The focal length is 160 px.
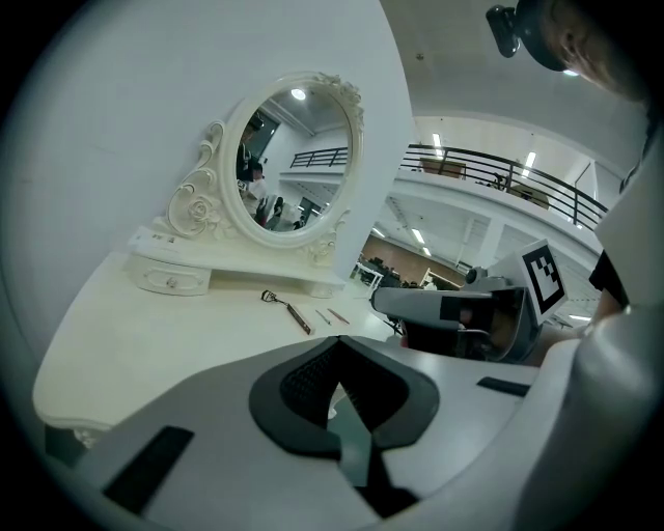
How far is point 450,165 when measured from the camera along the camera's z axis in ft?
7.71

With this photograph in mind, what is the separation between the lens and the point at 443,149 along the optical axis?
238.9 centimetres

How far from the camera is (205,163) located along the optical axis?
0.30 metres

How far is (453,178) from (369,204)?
2425mm

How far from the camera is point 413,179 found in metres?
2.52

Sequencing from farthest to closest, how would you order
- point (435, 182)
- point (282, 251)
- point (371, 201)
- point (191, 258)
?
point (435, 182) > point (371, 201) > point (282, 251) > point (191, 258)

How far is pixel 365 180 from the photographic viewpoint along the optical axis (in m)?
0.74

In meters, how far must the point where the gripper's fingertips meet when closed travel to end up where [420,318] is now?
0.06

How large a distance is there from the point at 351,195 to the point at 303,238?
0.30 m

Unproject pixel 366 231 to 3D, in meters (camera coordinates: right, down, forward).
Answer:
(0.210, -0.203, 0.983)

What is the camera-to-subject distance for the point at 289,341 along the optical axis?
1.135 ft

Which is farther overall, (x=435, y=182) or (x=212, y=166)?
(x=435, y=182)

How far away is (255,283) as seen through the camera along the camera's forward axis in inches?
20.71

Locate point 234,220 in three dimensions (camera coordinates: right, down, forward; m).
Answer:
(-0.297, -0.130, 0.419)

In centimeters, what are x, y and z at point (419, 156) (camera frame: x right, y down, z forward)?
(185.2, -232.5, 275.9)

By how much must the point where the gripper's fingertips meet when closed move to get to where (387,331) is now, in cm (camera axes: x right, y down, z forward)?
(22.3, 24.0, 51.7)

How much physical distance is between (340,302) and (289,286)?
25.3 cm

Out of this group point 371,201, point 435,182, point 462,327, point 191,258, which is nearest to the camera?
point 462,327

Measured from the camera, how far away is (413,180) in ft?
8.36

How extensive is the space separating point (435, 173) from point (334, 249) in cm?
320.0

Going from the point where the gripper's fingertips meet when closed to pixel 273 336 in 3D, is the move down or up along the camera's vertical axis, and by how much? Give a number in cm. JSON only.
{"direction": "down", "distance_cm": 11.9}

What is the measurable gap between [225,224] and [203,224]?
2.55 inches

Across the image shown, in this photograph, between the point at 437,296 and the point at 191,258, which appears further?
the point at 191,258

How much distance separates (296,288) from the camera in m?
0.65

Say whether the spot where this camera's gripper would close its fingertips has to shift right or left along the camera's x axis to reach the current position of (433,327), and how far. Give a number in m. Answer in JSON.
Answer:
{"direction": "right", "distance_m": 0.072}

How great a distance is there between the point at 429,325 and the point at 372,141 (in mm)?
861

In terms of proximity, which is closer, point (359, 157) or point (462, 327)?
point (462, 327)
